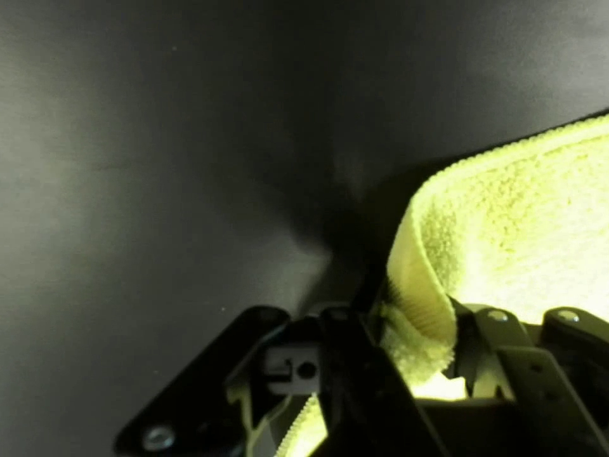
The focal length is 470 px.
In the real scene, point (469, 42) and point (7, 114) are separated by 5.7 in, point to point.
In the real scene, point (155, 99) and point (487, 410) are separated by 4.9 in, point to point.
In the real scene, point (564, 121) and point (563, 192) are separated by 0.9 in, point to point.
